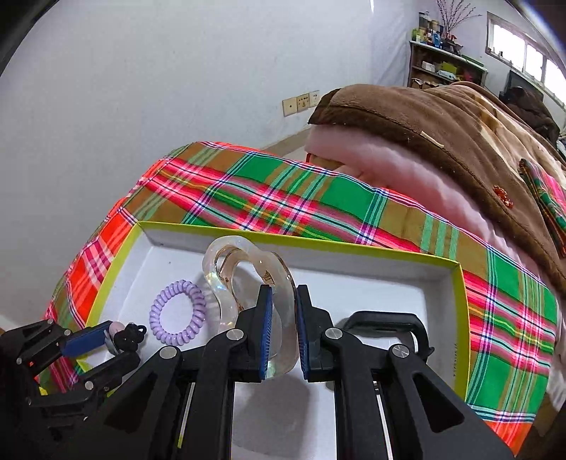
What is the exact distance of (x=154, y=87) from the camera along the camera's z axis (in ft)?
1.70

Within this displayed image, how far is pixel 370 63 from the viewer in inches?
40.52

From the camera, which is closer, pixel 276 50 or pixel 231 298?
pixel 231 298

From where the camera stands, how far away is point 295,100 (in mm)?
937

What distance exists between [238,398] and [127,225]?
0.743 feet

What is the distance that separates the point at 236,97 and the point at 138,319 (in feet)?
2.91

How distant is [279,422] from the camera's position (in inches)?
4.01

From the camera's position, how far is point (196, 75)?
58.3 centimetres

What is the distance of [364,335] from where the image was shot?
0.13 m

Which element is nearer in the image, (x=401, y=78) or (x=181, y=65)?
(x=181, y=65)

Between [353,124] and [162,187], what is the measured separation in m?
0.30

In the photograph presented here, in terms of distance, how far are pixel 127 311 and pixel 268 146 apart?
101.7 cm

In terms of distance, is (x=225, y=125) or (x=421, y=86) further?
(x=421, y=86)

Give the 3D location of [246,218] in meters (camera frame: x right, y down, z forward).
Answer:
(-0.033, -0.018, 0.203)

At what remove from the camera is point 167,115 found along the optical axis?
62.3cm

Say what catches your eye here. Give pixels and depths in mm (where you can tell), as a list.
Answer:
- box (456, 318): 104 mm
- purple coil tie (178, 313)

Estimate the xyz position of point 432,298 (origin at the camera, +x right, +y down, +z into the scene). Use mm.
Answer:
(117, 47, 134)

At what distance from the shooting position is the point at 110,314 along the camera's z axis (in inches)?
5.74
